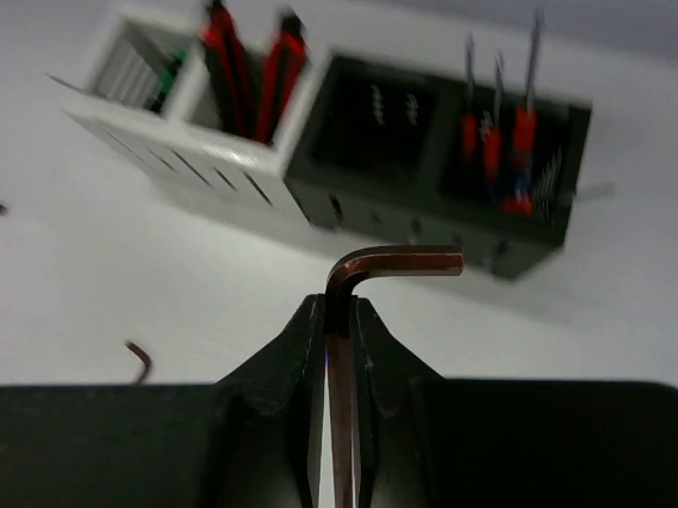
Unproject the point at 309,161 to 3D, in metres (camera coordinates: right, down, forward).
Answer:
(-0.023, -0.071, 0.361)

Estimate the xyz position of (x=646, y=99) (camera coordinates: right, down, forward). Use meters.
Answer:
(0.321, -0.161, 0.483)

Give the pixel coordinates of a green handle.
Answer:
[171,75]

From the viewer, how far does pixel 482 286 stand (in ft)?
1.454

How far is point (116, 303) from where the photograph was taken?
475mm

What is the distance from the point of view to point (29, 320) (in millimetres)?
479

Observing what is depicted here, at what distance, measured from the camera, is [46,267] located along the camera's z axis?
494mm

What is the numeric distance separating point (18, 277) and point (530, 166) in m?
0.514

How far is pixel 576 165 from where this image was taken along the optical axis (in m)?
0.333

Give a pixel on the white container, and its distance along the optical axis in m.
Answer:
[185,153], 0.394 m

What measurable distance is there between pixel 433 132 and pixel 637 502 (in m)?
0.348

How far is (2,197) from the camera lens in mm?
524

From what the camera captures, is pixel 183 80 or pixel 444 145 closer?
pixel 444 145

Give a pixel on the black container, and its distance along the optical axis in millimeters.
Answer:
(413, 225), 369 millimeters

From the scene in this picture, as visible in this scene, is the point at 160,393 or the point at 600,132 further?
the point at 600,132

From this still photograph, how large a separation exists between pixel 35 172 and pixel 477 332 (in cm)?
51.1

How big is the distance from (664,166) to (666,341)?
173 mm

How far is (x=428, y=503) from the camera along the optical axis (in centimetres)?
4.0

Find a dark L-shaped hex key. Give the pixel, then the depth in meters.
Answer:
(395, 264), 0.132 meters

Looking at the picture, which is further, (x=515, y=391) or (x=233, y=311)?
(x=233, y=311)

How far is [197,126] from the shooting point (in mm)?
397
